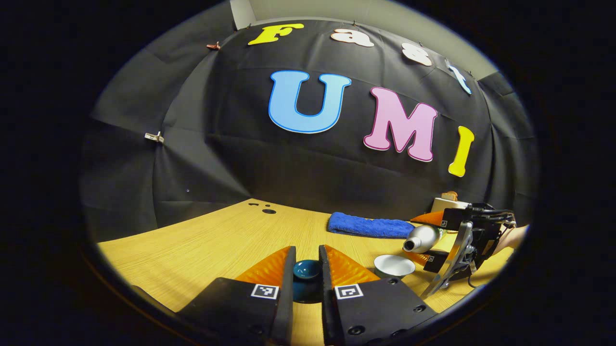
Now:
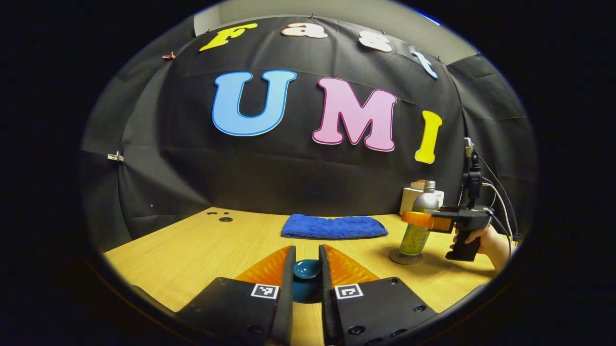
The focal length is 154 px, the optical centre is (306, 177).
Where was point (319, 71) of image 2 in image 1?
[370, 80]
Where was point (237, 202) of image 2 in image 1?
[279, 196]
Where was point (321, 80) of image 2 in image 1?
[373, 89]
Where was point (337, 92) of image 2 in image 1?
[387, 102]
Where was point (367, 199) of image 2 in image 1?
[403, 205]
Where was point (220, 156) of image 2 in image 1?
[271, 149]
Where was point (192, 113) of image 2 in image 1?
[245, 104]
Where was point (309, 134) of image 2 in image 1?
[361, 138]
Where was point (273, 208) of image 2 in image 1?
[315, 205]
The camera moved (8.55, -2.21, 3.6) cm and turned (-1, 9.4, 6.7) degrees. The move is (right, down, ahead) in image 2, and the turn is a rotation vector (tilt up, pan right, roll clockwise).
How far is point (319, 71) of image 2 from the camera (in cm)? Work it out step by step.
In image 1: (370, 80)
Lens distortion: too large to triangulate
Depth by eye ≈ 49.4 cm
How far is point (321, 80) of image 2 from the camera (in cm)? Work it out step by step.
In image 1: (373, 89)
Lens distortion: too large to triangulate
Depth by eye ≈ 50.0 cm
